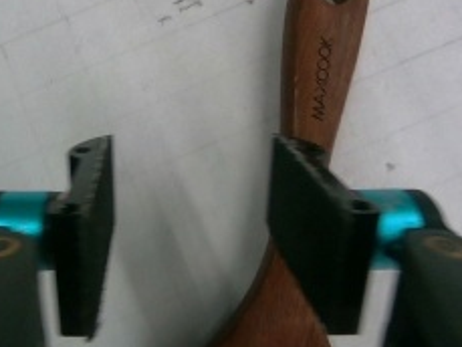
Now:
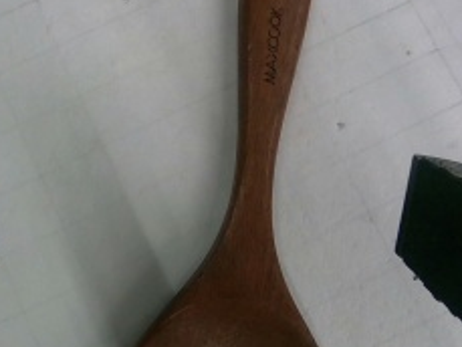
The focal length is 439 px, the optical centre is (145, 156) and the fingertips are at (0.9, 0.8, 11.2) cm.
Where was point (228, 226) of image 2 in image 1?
[267, 274]
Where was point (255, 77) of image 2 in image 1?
[301, 112]
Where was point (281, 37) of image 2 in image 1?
[331, 69]
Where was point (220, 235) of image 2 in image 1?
[258, 283]
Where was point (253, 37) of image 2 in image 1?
[300, 68]
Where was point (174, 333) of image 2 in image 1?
out of view
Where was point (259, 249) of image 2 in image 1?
[300, 303]
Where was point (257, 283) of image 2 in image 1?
[297, 340]
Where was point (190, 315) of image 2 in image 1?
out of view
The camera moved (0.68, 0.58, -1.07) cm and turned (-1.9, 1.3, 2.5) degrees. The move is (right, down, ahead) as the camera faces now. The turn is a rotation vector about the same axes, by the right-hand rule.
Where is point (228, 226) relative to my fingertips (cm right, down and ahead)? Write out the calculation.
Match in image 1: (267, 274)
Lens distortion: small
Without the rotation = (267, 274) rotated by (1.9, -1.3, -2.5) degrees = (260, 253)
Parallax in x = 260 − 228 = 32 px
Pixels from centre = 260 − 145 = 115 px
Depth = (focal length × move right − pixels from centre × move ahead) ÷ parallax = (439 × 0.68 − 115 × (-1.07)) ÷ 32 = (298.52 − (-123.05)) ÷ 32 = 421.57 ÷ 32 = 13.2 cm
Right of the camera = (x − centre x) × depth ÷ focal length = (228 − 145) × 13.2 ÷ 439 = 2.5 cm
Down from the camera = (y − centre y) × depth ÷ focal length = (226 − 156) × 13.2 ÷ 439 = 2.1 cm
From the fingertips = (right, down, depth) − fingertips = (2.5, 2.1, 13.2) − (0.9, 0.8, 11.2) = (1.6, 1.3, 2.0) cm
Between the fingers? no
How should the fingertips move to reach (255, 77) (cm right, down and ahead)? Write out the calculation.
Match in image 1: (301, 112)
Lens distortion: small
Without the rotation = (301, 112) rotated by (1.9, -1.3, -2.5) degrees = (288, 91)
Parallax in x = 288 − 255 = 33 px
Pixels from centre = 288 − 145 = 143 px
Depth = (focal length × move right − pixels from centre × move ahead) ÷ parallax = (439 × 0.68 − 143 × (-1.07)) ÷ 33 = (298.52 − (-153.01)) ÷ 33 = 451.53 ÷ 33 = 13.7 cm
Right of the camera = (x − centre x) × depth ÷ focal length = (255 − 145) × 13.7 ÷ 439 = 3.4 cm
Down from the camera = (y − centre y) × depth ÷ focal length = (77 − 156) × 13.7 ÷ 439 = -2.5 cm
From the fingertips = (right, down, depth) − fingertips = (3.4, -2.5, 13.7) − (0.9, 0.8, 11.2) = (2.5, -3.3, 2.5) cm
Between the fingers? no
